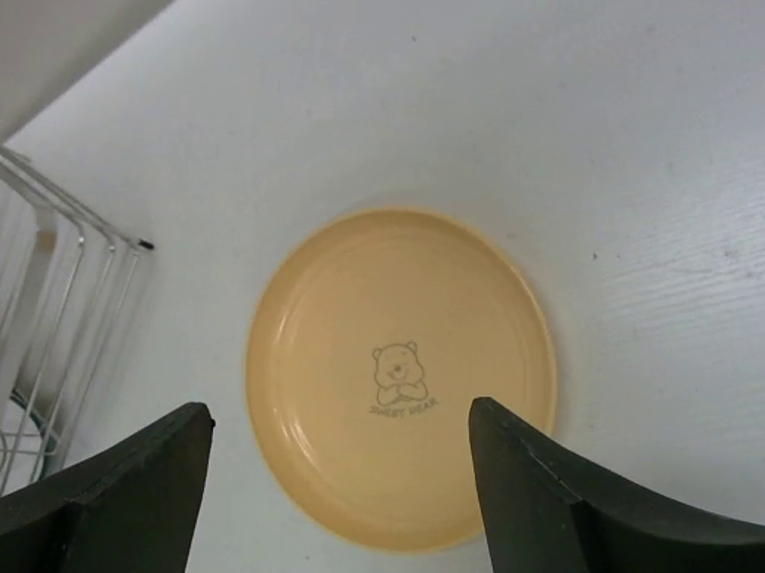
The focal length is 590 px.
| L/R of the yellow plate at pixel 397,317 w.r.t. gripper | Right |
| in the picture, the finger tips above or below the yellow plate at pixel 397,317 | Below |
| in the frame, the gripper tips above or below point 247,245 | Below |
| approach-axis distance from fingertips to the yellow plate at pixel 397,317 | 6.2 in |
